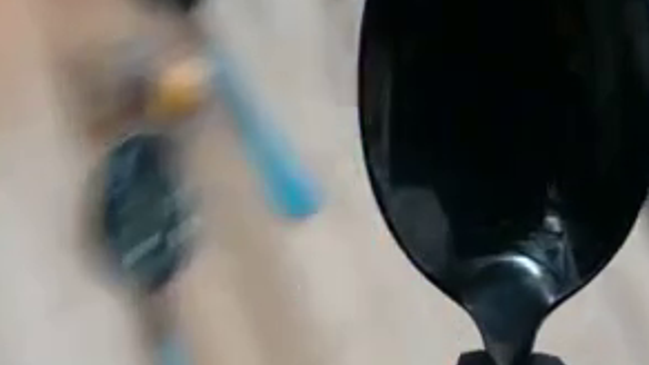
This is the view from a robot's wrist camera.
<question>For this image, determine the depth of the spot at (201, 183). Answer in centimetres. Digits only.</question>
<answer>36.8</answer>
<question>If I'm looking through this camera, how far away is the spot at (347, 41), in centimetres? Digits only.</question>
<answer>48.8</answer>
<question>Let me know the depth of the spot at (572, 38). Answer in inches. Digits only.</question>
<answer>3.9</answer>
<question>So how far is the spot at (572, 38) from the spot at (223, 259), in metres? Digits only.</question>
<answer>0.266</answer>
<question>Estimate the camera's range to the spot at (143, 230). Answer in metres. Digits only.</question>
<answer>0.318</answer>
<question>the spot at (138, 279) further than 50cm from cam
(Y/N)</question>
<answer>N.</answer>
